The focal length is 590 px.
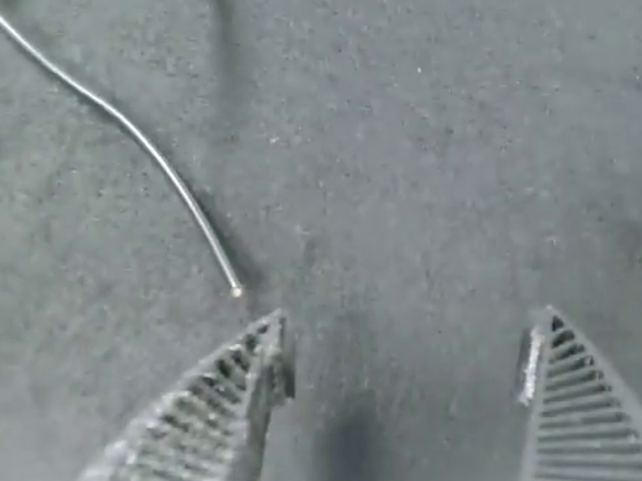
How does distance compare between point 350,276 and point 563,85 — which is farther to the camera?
point 563,85

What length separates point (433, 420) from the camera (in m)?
0.142

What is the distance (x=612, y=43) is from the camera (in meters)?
0.186

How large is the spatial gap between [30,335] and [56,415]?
0.020m

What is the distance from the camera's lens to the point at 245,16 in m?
0.180

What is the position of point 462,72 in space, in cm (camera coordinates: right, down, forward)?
(4.3, -5.1, 17.8)

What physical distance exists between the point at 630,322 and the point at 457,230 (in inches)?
2.04

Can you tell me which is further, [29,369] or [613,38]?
[613,38]

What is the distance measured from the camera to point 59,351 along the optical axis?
0.470 ft

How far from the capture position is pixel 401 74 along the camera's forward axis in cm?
17.6

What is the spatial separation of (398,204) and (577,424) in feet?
0.268

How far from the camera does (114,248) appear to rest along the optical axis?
15.3 cm

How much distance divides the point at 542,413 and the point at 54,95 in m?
0.147

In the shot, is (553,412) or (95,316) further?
(95,316)

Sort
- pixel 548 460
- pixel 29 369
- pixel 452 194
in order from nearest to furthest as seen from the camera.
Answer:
1. pixel 548 460
2. pixel 29 369
3. pixel 452 194

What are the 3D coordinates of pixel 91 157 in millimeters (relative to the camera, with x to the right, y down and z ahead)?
(-61, -22, 161)

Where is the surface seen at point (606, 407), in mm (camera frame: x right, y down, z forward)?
(46, 27, 95)

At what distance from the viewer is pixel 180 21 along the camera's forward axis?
0.584 feet

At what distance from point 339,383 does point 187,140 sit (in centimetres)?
7.7

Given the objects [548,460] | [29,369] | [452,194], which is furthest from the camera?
[452,194]

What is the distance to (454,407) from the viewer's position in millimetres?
144

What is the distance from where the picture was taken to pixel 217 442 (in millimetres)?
92

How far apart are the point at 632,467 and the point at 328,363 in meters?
0.075
